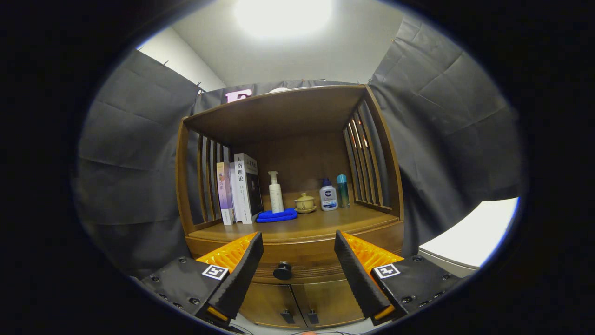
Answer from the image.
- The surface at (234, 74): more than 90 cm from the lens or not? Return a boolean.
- True
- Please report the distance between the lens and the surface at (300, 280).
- 24 cm
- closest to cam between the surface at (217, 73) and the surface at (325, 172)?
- The surface at (325, 172)
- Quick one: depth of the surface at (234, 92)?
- 127 cm
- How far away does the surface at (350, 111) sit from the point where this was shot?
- 45 cm
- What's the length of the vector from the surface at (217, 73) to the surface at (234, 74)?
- 27 cm
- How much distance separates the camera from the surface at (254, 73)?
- 172 cm
